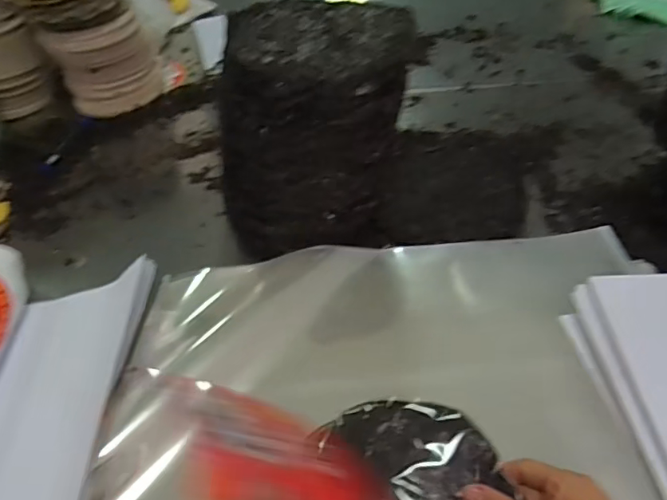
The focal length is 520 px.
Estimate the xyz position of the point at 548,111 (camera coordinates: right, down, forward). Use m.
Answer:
(0.337, -0.217, 0.835)

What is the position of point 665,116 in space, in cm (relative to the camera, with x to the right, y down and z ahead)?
(35.4, -14.2, 57.0)

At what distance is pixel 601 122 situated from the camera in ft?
2.61

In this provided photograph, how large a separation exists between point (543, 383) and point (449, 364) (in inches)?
3.44

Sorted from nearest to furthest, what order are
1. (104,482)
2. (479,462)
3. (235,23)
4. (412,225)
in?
(479,462) → (104,482) → (235,23) → (412,225)

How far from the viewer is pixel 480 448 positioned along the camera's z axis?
1.227 ft

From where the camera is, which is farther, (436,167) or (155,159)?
(155,159)

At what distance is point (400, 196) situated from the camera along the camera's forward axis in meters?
0.69

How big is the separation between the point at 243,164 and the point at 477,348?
301 mm

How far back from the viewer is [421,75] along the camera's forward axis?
0.93 m

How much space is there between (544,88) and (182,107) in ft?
2.00

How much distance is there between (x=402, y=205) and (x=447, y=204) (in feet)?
0.19

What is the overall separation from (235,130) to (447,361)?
12.37 inches

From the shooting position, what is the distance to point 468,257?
0.60 m

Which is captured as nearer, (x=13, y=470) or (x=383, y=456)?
(x=383, y=456)

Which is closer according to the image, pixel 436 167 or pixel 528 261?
pixel 528 261

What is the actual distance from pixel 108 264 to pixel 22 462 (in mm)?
259

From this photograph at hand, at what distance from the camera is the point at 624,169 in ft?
2.42

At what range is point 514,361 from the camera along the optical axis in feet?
1.66

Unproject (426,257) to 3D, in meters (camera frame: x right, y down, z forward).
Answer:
(0.105, 0.009, 0.596)

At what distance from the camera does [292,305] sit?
560mm

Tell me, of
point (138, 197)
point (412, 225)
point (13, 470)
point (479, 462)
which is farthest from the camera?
point (138, 197)

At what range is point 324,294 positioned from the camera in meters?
0.56
